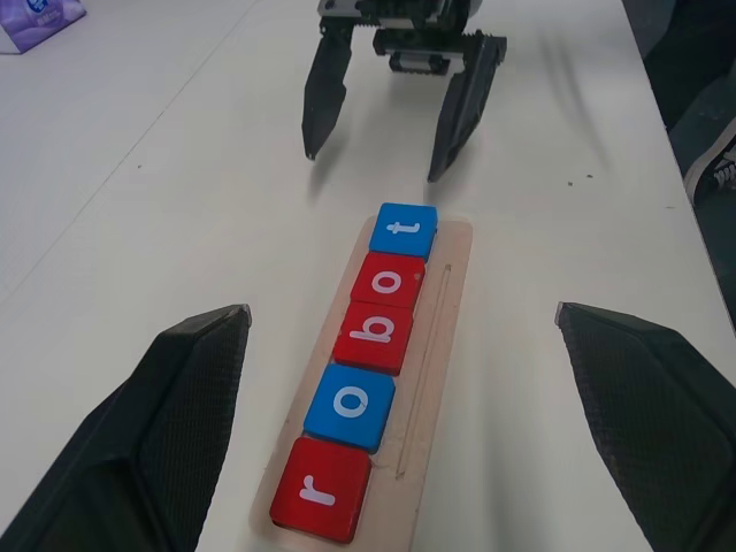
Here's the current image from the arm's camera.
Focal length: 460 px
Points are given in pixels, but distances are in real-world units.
spatial distance the spot at pixel (278,211) to the spot at pixel (419,444) ... 6 in
depth difference (the spot at pixel (278,211) farther than the spot at pixel (419,444)) ... 4 in
lens-to-spot at pixel (636,499) distance ... 3 in
the spot at pixel (215,450) or the spot at pixel (322,469) in front ... the spot at pixel (215,450)
distance from camera to the spot at pixel (247,288) ... 9 in
the spot at pixel (121,395) ↔ the spot at pixel (636,499) distance ... 3 in
